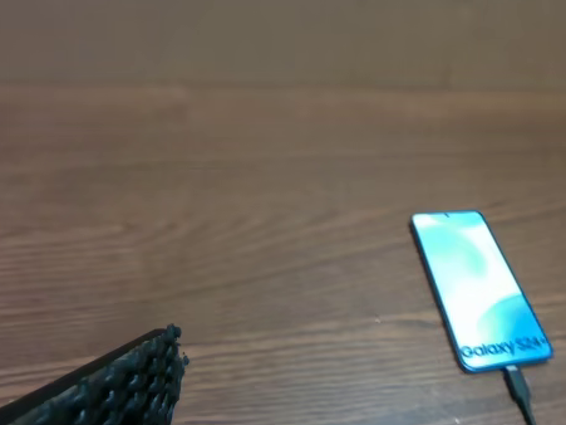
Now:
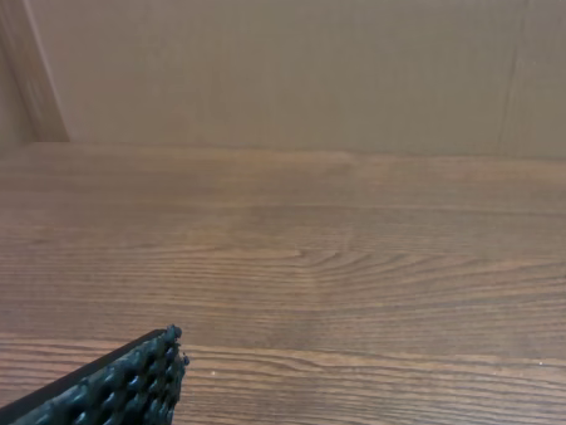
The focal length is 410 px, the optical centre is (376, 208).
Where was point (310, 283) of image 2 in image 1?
[137, 266]
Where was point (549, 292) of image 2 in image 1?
[391, 243]
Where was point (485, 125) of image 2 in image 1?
[335, 54]
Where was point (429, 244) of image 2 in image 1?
[275, 201]
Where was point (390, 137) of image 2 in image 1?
[231, 68]
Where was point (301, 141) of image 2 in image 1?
[119, 74]
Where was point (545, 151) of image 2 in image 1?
[398, 81]
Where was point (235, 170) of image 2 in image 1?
[28, 117]
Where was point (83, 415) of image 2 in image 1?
on the gripper
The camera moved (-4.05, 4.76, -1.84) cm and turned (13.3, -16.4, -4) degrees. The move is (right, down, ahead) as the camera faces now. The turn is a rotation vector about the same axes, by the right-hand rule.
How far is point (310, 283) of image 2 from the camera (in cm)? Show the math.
In image 1: (137, 266)
Lens distortion: small
With the camera's turn undone = (137, 266) rotated by (-13.3, 16.4, 4) degrees = (261, 343)
Parallax in y = 343 - 283 = 60 px
Pixels from centre = 343 - 208 = 135 px
Depth = (focal length * move down - pixels from centre * move ahead) / parallax = (410 * 4.76 - 135 * (-1.84)) / 60 = (1951.6 - (-248.4)) / 60 = 2200 / 60 = 36.7 cm
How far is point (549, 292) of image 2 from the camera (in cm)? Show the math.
In image 1: (391, 243)
Lens distortion: small
With the camera's turn undone = (391, 243) rotated by (-13.3, 16.4, 4) degrees = (511, 354)
Parallax in y = 354 - 292 = 62 px
Pixels from centre = 354 - 208 = 146 px
Depth = (focal length * move down - pixels from centre * move ahead) / parallax = (410 * 4.76 - 146 * (-1.84)) / 62 = (1951.6 - (-268.64)) / 62 = 2220.24 / 62 = 35.8 cm
